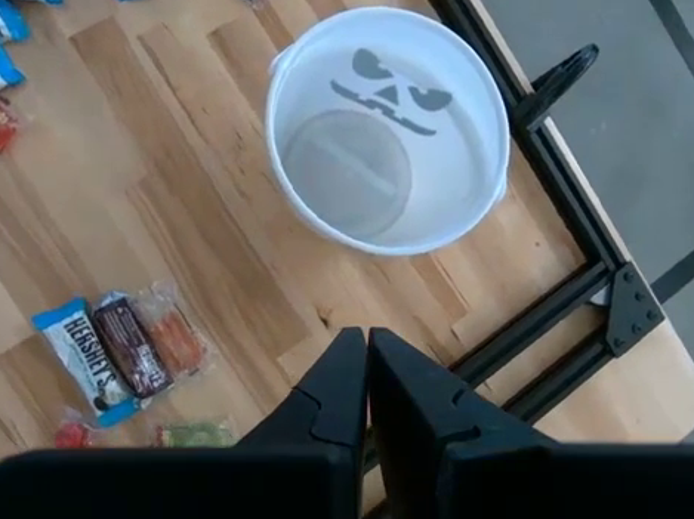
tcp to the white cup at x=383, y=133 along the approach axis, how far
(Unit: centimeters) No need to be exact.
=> About 31cm.
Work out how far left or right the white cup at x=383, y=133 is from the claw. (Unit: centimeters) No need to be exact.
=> Just about 4cm right.
